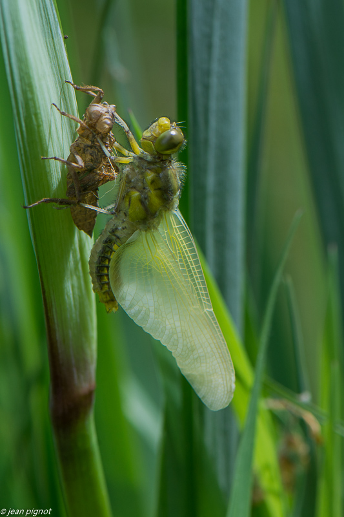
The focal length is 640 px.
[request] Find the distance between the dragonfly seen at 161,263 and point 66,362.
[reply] 2.4 cm.
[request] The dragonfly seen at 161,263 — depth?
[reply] 9.1 cm.
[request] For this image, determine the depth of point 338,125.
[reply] 11.1 cm.
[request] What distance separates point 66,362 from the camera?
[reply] 7.3 cm.
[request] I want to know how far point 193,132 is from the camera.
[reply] 8.9 cm.
